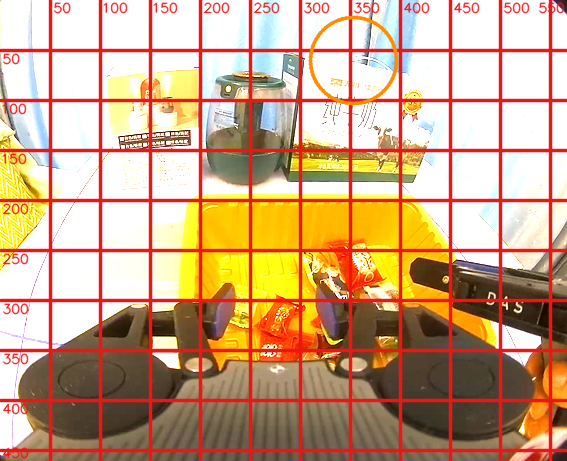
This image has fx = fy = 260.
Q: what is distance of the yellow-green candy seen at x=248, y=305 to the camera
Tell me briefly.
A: Depth: 23.6 cm.
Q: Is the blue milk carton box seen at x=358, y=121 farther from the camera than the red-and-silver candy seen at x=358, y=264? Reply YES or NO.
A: YES.
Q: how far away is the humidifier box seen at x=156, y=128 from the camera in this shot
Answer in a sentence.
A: I'd estimate 32.8 cm.
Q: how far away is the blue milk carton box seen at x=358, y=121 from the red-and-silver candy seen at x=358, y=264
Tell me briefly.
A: Best guess: 24.4 cm.
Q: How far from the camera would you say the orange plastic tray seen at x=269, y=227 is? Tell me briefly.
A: Roughly 28.2 cm.
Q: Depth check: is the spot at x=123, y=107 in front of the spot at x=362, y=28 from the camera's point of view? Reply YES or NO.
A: YES.
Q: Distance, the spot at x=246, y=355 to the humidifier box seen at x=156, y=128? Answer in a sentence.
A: I'd say 31.1 cm.
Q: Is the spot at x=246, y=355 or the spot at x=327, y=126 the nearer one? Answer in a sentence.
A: The spot at x=246, y=355 sits closer.
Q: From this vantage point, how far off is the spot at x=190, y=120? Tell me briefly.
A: About 33.6 cm from the camera.
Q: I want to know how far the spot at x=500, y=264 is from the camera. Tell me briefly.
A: About 33.2 cm.
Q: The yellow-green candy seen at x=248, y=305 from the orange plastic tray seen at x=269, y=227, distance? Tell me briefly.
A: 8.7 cm
